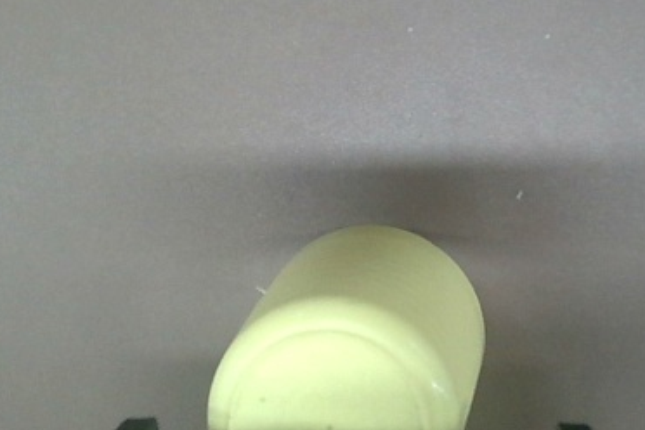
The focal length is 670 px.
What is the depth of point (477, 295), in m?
0.224
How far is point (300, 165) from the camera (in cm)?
22.6
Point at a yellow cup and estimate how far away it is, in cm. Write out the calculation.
Position in the image: (344, 384)
Endpoints: (230, 345), (464, 423)
Size in pixels = sqrt((464 - 230)^2 + (423 - 345)^2) = 247 px
Physical size: about 5.4 cm
Depth = focal length * physical size / size in pixels = 670 * 5.4 / 247 = 14.6 cm
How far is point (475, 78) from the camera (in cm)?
22.2
